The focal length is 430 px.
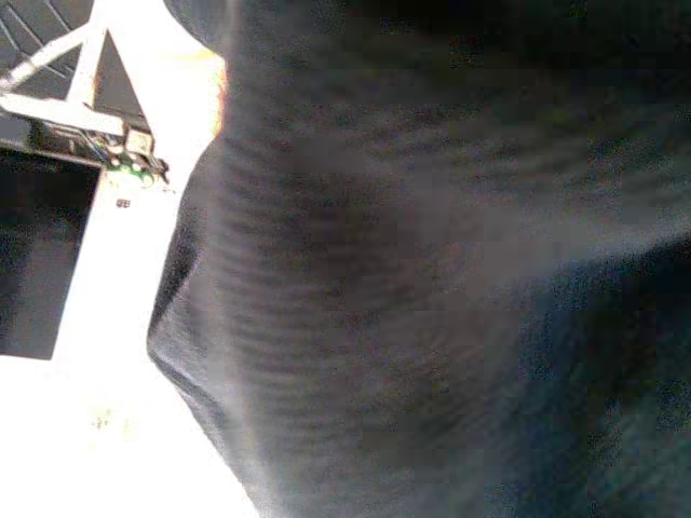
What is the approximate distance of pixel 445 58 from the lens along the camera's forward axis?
68mm

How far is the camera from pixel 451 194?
0.225 ft

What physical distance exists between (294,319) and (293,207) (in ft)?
0.066

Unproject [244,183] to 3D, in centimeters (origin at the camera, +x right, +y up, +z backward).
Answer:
(-1.7, 1.4, -7.3)

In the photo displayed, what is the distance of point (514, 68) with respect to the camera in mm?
66

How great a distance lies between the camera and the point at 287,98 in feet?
0.236

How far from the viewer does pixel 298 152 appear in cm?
7.3

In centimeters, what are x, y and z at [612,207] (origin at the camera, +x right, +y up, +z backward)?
(4.1, 0.9, -6.4)

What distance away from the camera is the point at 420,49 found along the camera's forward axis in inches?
2.69

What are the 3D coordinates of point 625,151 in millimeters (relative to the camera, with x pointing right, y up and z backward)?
(43, 18, -64)

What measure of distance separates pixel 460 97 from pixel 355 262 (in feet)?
0.105

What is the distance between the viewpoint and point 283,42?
7.1cm

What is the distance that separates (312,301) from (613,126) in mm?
56

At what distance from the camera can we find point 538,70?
65mm

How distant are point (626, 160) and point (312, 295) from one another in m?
0.054

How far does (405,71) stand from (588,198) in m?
0.035

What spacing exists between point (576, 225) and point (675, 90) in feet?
0.078

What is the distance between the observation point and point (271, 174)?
73 millimetres
